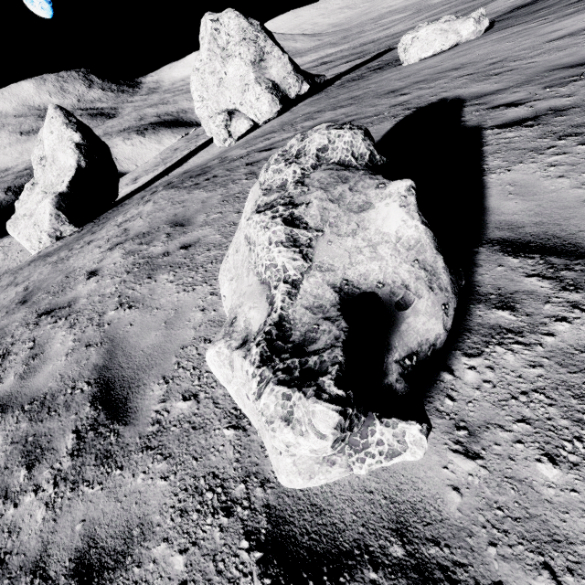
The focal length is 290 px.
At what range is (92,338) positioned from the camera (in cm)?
378

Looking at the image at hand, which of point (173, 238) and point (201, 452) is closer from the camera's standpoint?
point (201, 452)

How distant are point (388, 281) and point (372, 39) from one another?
3881 inches

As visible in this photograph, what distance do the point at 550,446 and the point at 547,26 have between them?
42.2 ft

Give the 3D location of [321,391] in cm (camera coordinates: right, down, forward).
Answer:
(13, 43, 128)

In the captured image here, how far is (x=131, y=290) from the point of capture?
4.45 meters

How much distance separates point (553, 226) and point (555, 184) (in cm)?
76

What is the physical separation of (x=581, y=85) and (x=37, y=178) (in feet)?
77.4

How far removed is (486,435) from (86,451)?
300 centimetres

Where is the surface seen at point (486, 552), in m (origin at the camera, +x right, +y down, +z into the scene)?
(0.87, 1.17, 1.32)

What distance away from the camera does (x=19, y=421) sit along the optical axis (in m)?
3.03

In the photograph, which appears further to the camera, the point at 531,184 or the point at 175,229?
the point at 175,229

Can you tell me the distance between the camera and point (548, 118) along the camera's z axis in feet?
13.6

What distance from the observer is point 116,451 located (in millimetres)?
2369

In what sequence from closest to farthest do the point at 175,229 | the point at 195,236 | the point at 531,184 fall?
1. the point at 531,184
2. the point at 195,236
3. the point at 175,229

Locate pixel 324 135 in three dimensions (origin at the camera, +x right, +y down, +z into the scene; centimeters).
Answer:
(28, -138, 257)

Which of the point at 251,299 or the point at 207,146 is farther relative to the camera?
the point at 207,146

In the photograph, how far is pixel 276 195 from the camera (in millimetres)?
2418

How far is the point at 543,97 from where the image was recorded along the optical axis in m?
4.80

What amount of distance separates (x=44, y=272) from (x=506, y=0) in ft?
98.4

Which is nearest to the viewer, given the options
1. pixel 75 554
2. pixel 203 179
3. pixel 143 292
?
pixel 75 554

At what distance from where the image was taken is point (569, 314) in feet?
6.50

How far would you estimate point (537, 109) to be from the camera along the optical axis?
4.50m
